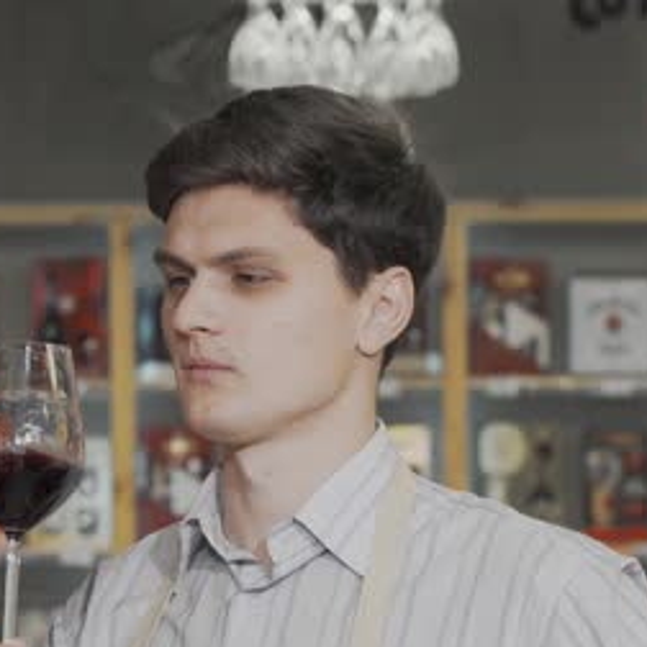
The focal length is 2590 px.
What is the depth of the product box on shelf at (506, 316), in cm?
730.9
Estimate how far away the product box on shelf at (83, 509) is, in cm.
719.5
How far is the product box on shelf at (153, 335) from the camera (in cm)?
723.4
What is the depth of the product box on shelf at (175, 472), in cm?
728.9
